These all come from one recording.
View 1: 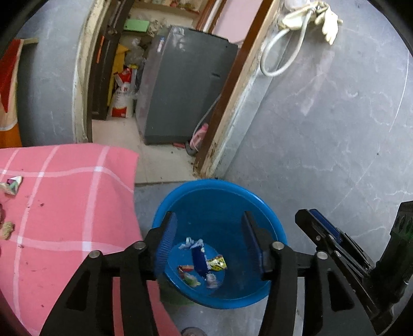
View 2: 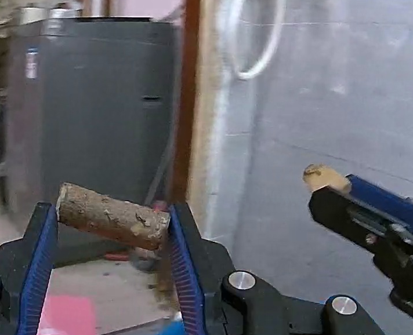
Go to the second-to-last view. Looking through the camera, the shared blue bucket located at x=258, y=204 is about 353 mm away.
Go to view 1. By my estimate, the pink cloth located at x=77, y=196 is 131 mm from the camera.
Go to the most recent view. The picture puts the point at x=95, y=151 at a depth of 1104 mm.
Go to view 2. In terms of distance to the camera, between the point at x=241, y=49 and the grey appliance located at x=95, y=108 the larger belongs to the grey appliance located at x=95, y=108.
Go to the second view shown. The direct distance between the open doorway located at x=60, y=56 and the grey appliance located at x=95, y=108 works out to 203 mm.
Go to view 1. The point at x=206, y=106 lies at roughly 1055 mm from the camera.
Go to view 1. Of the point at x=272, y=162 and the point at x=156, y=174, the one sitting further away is the point at x=156, y=174.
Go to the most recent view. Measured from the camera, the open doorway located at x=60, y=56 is 937 mm away.
